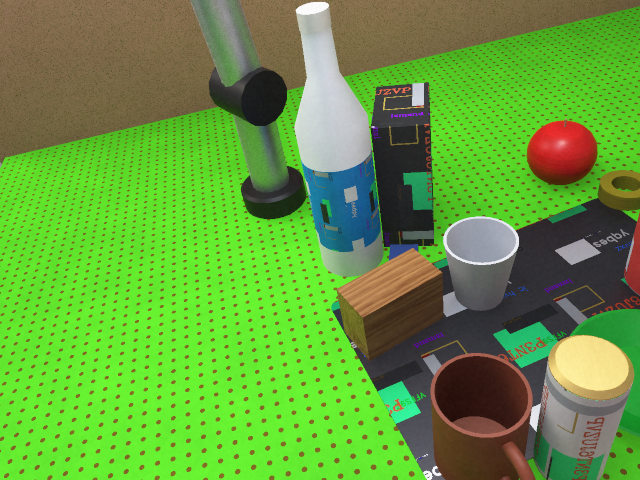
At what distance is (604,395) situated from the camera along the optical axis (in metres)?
0.366

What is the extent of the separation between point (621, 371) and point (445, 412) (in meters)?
0.159

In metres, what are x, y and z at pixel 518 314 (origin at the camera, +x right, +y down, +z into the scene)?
(0.206, 0.077, 0.591)

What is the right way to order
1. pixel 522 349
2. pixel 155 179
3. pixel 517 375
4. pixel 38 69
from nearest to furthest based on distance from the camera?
1. pixel 517 375
2. pixel 522 349
3. pixel 155 179
4. pixel 38 69

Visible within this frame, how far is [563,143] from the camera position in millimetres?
690

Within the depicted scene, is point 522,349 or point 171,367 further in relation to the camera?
point 171,367

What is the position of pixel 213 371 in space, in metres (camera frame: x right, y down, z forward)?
(-0.112, 0.138, 0.600)

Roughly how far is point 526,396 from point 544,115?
57.3 cm

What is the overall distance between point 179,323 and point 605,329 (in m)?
0.451

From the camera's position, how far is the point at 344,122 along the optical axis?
551 millimetres

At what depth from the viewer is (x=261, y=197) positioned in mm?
765

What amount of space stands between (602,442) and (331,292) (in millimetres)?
329

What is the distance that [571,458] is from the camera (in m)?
0.418

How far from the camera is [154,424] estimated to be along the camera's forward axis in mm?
562

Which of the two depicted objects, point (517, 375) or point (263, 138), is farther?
point (263, 138)

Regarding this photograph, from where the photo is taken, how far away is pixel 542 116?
2.858 ft

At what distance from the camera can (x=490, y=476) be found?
0.436 m
